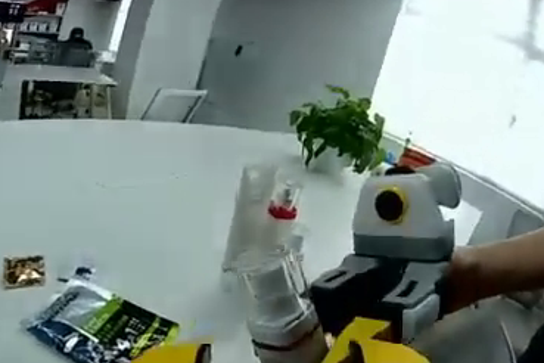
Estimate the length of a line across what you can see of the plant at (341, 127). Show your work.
Actual span ~ 37.1 cm
Endpoints: (289, 120), (382, 134)
Apparent span = sqrt((382 - 289)**2 + (134 - 120)**2) = 94 px
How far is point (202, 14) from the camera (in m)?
2.694
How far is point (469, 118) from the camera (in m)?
2.045
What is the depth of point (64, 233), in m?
0.424
